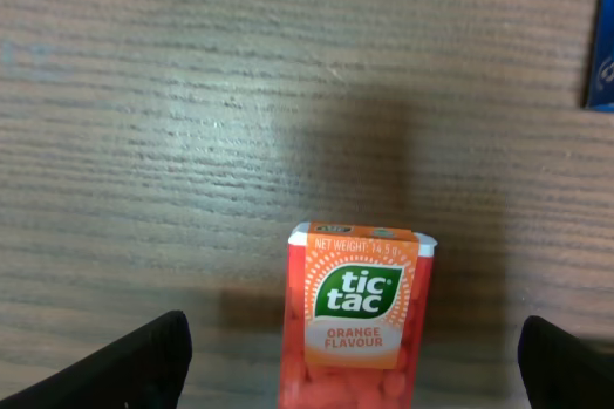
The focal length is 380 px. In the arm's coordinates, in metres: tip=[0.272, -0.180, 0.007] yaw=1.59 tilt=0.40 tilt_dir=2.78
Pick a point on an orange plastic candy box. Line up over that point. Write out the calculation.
Orange plastic candy box: pixel (357, 297)
Going straight down, the gripper lands at: (347, 339)
Error right in the image ≈ 0.002 m
Error up in the image ≈ 0.013 m
Image right, in the arm's axes = (cos(yaw), sin(yaw)) = (cos(1.59), sin(1.59)) = (-0.019, 1.000)
Image up, in the arm's axes = (-sin(yaw), cos(yaw)) = (-1.000, -0.019)
Move = error right × image right + error up × image up = 0.002 × (-0.019, 1.000) + 0.013 × (-1.000, -0.019) = (-0.013, 0.002) m
New position = tip + move = (0.272, -0.180) + (-0.013, 0.002) = (0.259, -0.178) m
Distance to move = √((-0.013)² + 0.002²) = 0.013 m
Already lined up (within 0.02 m)? 0.013 < 0.02, so yes
